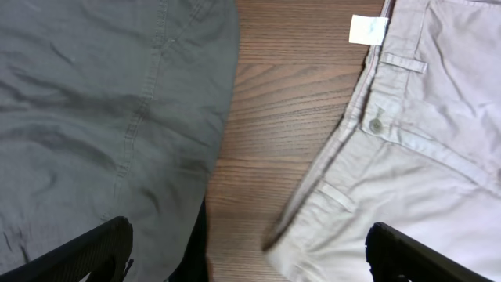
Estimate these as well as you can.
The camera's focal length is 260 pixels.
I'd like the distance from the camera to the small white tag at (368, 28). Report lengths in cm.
Depth: 33.1 centimetres.
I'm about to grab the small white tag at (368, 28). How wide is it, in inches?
Around 1.8 inches, I'd say.
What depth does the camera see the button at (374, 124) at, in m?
I'd say 0.330 metres.
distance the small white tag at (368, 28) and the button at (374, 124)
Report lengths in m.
It comes to 0.127 metres.
